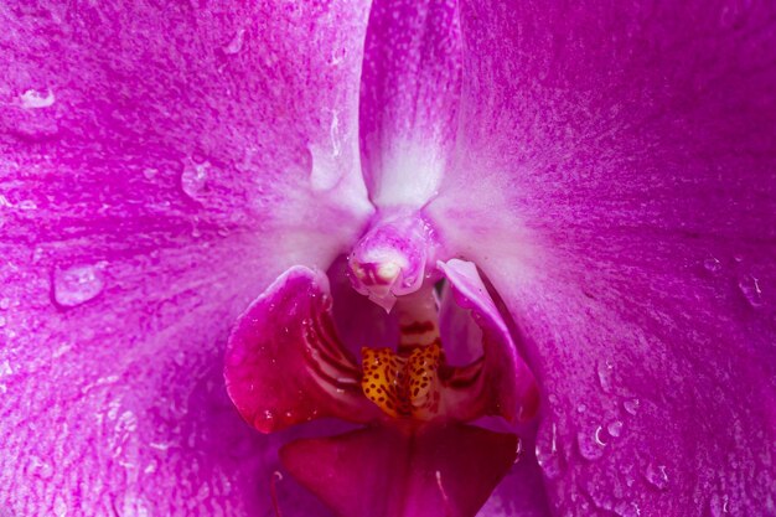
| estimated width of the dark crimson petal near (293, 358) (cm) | 1.1 |
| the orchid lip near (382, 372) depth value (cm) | 12.7 |
